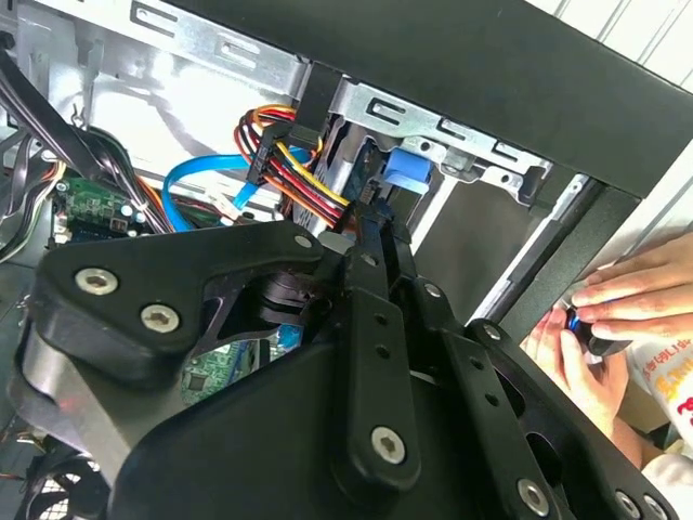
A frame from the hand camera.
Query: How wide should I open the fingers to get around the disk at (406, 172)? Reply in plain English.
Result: A grasp on the disk at (406, 172) requires a jaw opening of about 1.7 cm.
